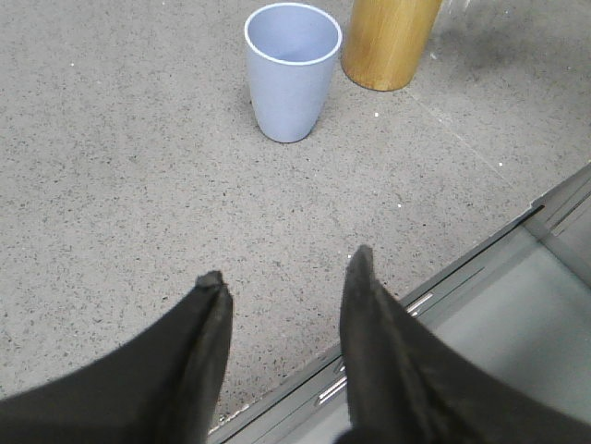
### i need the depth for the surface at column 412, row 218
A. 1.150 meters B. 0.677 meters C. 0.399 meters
C. 0.399 meters

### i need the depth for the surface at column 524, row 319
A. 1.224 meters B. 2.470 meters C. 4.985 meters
A. 1.224 meters

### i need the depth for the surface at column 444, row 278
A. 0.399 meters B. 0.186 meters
A. 0.399 meters

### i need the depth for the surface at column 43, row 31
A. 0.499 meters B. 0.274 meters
A. 0.499 meters

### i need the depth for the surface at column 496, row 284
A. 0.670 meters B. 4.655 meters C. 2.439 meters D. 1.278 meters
D. 1.278 meters

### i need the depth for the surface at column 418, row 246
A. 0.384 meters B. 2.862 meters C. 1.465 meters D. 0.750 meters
A. 0.384 meters

